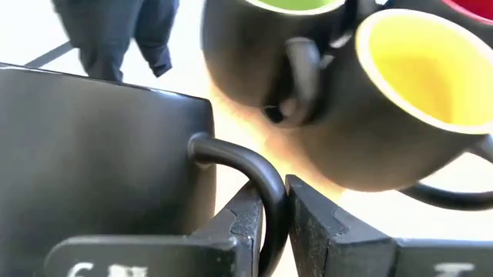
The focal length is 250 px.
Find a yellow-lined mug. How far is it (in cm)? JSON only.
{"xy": [403, 115], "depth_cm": 12.2}
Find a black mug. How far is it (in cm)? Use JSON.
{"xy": [112, 149], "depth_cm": 7.7}
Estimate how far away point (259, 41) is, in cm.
15.8
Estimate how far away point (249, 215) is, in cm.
6.9
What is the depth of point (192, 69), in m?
0.245
